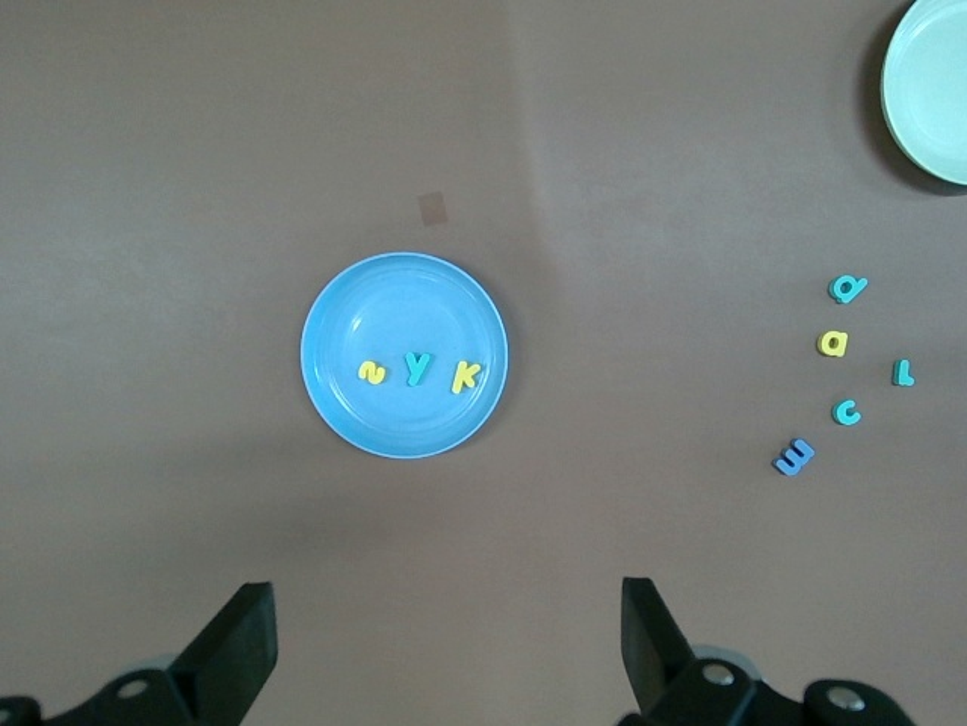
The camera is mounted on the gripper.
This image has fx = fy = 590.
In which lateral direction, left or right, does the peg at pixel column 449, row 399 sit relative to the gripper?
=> I can't answer that: there isn't a peg in the photo.
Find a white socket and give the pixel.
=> I don't see any white socket in this image.
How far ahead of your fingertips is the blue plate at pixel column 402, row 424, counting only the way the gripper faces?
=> 421 millimeters.
